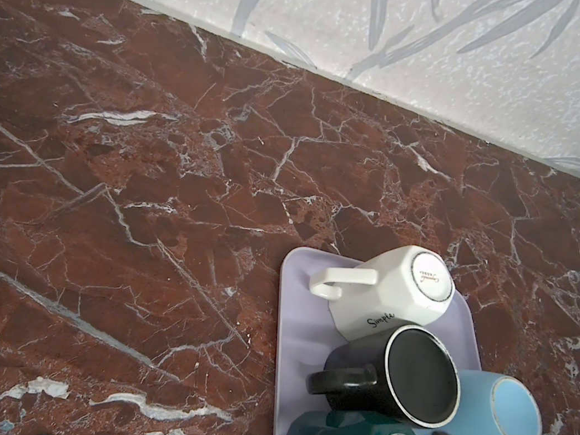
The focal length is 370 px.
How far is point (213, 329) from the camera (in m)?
0.38
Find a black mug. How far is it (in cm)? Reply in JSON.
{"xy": [388, 373], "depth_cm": 31.2}
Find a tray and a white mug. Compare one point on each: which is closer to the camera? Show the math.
Tray: at (311, 336), depth ≈ 40.9 cm
White mug: at (396, 290), depth ≈ 34.7 cm
Comparison: 34.7 < 40.9
Closer: white mug
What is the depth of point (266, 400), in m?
0.37
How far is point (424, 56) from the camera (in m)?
0.60
